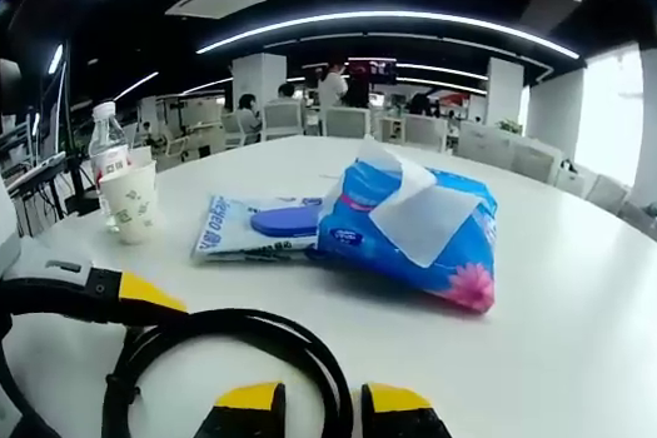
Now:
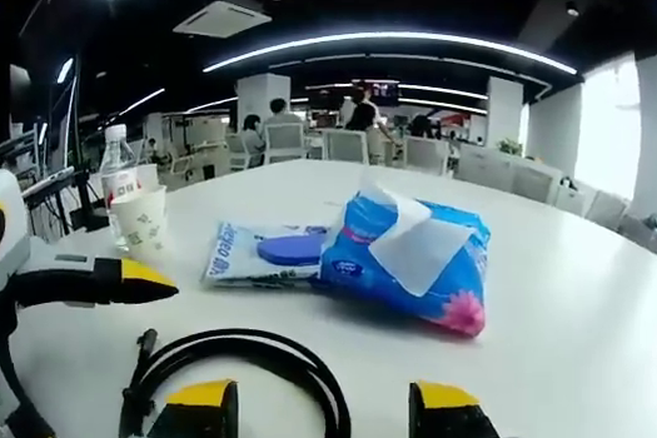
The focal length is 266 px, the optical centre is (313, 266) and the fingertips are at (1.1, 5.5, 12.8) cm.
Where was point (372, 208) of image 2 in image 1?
[372, 174]
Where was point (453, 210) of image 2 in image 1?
[458, 178]
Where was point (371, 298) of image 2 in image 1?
[372, 269]
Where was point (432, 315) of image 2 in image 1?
[437, 289]
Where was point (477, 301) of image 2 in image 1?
[487, 275]
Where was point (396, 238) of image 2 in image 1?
[398, 205]
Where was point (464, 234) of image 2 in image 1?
[472, 202]
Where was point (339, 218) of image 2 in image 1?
[336, 187]
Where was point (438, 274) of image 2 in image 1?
[444, 244]
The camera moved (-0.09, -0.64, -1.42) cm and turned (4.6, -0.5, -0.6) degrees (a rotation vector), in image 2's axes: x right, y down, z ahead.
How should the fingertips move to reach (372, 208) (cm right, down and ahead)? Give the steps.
Match in image 1: (372, 174)
Lens distortion: too large to triangulate
Depth by eye ≈ 20.0 cm
Right of the camera ≈ 4.6 cm
Down from the camera ≈ -4.5 cm
Offset = (right, down, depth) − fingertips = (4.6, -4.5, 20.0) − (1.1, 5.5, 12.8) = (3.5, -10.0, 7.2) cm
If I closed now, would that point be between the fingertips? no
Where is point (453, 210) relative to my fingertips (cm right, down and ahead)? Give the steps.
Match in image 1: (458, 178)
Lens distortion: too large to triangulate
Depth by eye ≈ 18.8 cm
Right of the camera ≈ 11.2 cm
Down from the camera ≈ -4.4 cm
Offset = (right, down, depth) − fingertips = (11.2, -4.4, 18.8) − (1.1, 5.5, 12.8) = (10.1, -9.9, 6.0) cm
If I closed now, would that point be between the fingertips? no
